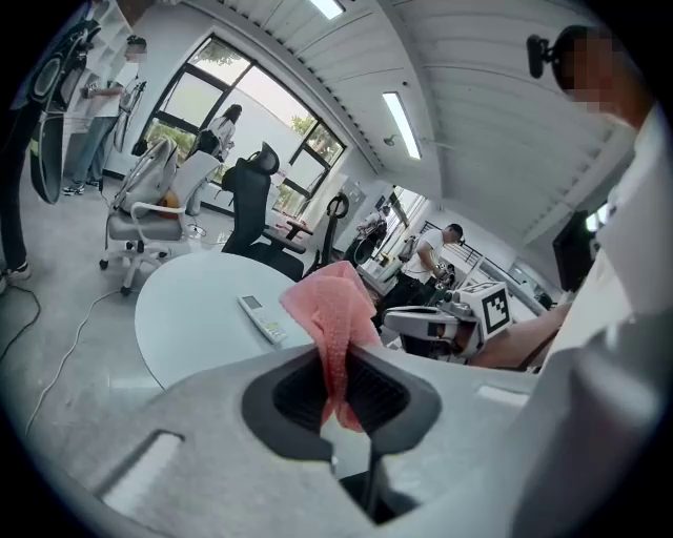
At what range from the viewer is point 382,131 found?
96.70 inches

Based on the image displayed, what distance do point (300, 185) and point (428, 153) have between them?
8.597 feet

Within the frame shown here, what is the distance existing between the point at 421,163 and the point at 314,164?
7.319ft

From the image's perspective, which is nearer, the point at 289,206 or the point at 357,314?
the point at 357,314

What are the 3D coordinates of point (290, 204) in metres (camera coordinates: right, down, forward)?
(-1.038, -1.424, 3.447)

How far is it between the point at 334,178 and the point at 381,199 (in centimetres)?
159.8

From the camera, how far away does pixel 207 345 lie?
21.1 cm

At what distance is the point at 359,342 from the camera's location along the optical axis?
9.9cm

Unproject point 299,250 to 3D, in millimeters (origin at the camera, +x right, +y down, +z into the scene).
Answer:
(-182, -77, 774)

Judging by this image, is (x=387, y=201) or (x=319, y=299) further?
(x=387, y=201)

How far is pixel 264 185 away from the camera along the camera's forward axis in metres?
1.01

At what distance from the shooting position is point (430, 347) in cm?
18.4

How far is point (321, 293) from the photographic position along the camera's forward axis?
3.84 inches

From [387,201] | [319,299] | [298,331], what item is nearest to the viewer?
[319,299]

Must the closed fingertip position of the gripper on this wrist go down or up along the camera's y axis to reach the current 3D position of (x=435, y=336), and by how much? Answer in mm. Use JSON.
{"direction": "down", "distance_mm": 38}

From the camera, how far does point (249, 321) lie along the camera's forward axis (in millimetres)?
316

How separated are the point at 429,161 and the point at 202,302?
3.40 meters

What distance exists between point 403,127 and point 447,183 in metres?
1.61

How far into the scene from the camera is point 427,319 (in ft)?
0.59

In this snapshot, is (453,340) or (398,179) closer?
(453,340)

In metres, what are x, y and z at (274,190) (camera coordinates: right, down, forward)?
(-0.990, -1.230, 2.352)

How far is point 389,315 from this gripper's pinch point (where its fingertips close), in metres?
0.11

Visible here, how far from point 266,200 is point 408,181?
3.61 m

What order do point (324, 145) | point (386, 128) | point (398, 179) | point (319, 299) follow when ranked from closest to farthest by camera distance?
point (319, 299) → point (386, 128) → point (324, 145) → point (398, 179)

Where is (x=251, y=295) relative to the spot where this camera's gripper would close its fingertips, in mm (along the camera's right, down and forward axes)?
(-216, 20, 254)

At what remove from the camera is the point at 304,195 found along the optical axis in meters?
3.52

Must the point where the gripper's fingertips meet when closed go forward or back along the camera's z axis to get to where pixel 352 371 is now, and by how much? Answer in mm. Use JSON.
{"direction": "back", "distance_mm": 20}
